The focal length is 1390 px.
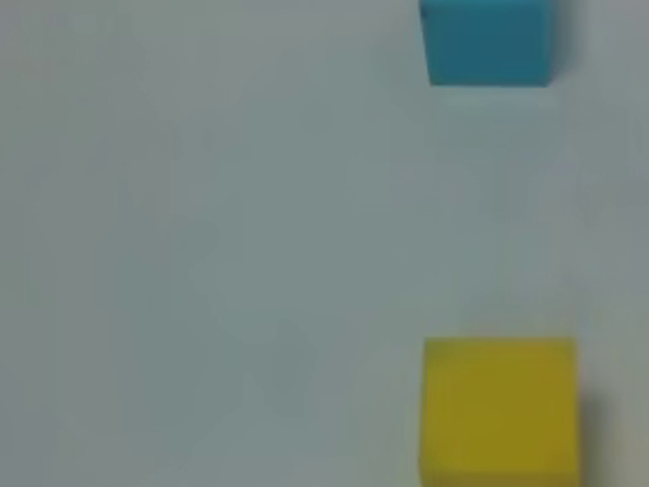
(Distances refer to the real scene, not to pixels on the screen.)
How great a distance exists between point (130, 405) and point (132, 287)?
0.148 feet

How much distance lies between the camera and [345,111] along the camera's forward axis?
481 millimetres

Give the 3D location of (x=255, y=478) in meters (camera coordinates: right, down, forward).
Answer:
(-0.020, 0.068, 0.398)

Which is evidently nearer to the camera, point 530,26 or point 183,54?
point 530,26

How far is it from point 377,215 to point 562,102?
73 mm

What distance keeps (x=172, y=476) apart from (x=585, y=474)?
0.384 ft

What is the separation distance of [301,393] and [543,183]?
0.344 ft

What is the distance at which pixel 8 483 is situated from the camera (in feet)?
1.347

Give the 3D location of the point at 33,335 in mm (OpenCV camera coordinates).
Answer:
(-94, 30, 444)

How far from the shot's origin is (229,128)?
485 millimetres

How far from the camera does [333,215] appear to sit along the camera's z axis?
0.454 m

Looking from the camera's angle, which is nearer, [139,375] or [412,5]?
[139,375]

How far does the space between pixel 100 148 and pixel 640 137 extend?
0.183 meters

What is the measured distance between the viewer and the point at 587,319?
0.413 meters

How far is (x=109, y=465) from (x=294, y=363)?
2.49 inches

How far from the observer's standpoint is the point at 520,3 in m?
0.447

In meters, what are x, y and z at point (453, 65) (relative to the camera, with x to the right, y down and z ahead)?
(0.043, -0.059, 0.472)

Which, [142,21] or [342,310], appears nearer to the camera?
[342,310]

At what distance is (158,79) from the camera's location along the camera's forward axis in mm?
506

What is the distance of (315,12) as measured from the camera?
0.514 metres

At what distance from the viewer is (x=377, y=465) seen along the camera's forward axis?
1.295ft
